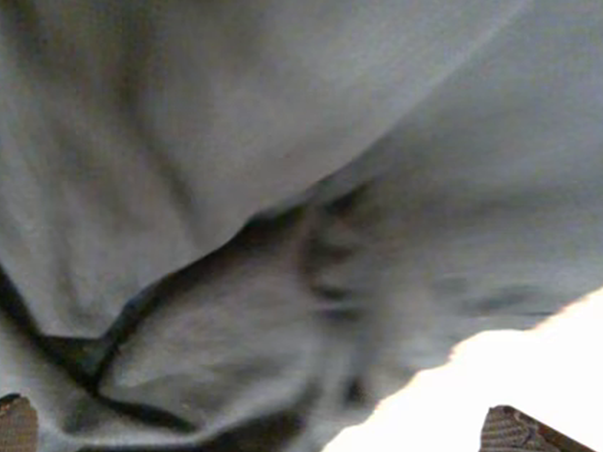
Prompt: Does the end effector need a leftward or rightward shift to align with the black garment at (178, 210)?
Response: Left.

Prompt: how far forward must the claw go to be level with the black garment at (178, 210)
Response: 1.8 in.

